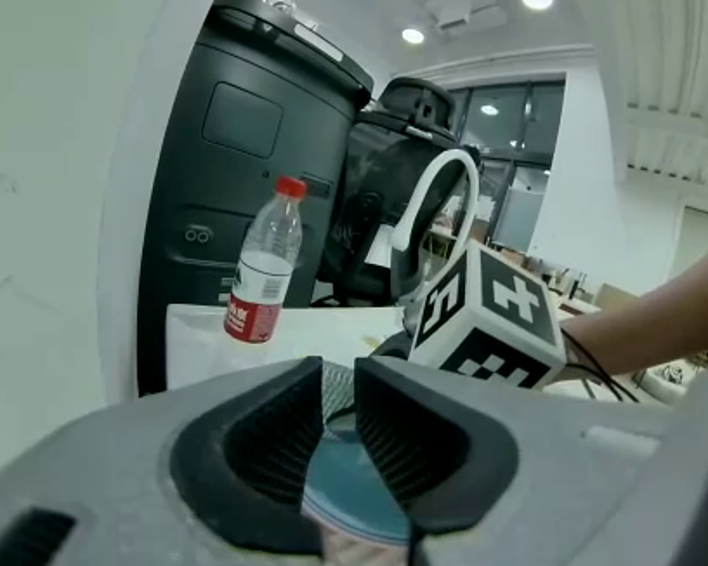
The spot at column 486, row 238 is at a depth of 5.23 metres.
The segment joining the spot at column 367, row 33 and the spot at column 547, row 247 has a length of 5.86 metres.
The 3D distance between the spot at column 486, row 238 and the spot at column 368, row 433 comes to 5.93 metres.
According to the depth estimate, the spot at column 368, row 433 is 0.11 metres from the camera.
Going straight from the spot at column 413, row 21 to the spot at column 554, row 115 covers 3.58 metres.
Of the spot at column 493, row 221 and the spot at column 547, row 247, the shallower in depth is the spot at column 547, row 247.
